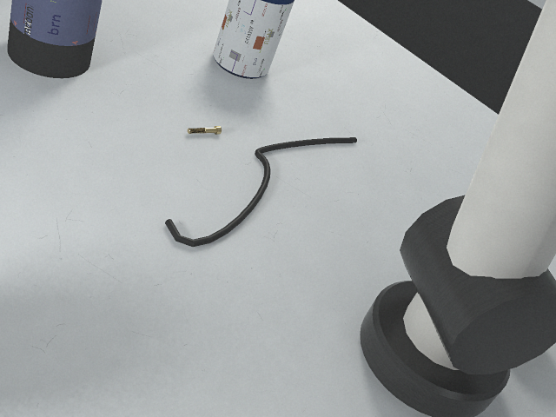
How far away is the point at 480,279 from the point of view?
515mm

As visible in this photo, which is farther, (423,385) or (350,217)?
(350,217)

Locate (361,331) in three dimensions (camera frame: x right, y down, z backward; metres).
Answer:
(0.072, 0.105, -0.615)

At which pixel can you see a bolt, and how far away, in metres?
[214, 129], 0.773 metres

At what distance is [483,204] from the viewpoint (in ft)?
1.61

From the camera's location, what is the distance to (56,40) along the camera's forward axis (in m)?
0.73

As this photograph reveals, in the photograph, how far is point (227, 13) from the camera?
2.817 feet

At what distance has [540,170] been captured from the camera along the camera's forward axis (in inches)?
17.60

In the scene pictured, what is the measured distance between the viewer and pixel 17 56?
2.459 ft

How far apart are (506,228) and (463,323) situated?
7.7 cm

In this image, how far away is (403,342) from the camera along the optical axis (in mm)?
583

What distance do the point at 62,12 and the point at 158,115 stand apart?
5.52 inches

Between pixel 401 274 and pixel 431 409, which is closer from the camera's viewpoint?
pixel 431 409

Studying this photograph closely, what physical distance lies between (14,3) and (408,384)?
531 mm

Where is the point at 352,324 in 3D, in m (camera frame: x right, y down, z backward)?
(0.065, 0.102, -0.630)

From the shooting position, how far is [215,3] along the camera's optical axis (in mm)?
1022

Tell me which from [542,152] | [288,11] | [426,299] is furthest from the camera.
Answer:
[288,11]

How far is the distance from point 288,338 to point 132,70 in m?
0.39
